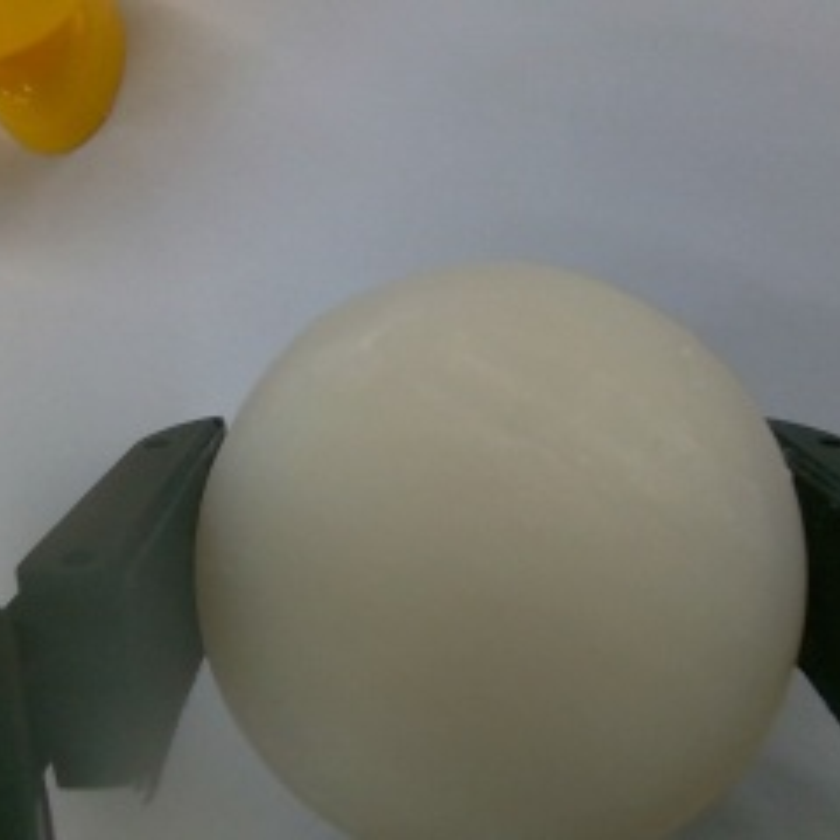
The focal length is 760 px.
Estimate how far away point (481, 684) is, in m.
0.07
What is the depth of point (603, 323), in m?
0.08
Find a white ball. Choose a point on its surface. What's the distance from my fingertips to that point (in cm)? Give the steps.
Where the fingertips would meet: at (479, 463), depth ≈ 11.2 cm
White ball: at (505, 565), depth ≈ 7.2 cm
Forward = object depth − fingertip depth = 7.2 − 11.2 = -4.0 cm
Right of the fingertips ≈ -0.1 cm
Down from the fingertips ≈ 0.7 cm
Distance = √(forward² + right² + down²) = √((-4.0)² + (-0.1)² + 0.7²) = 4.1 cm
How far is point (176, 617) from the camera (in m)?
0.08
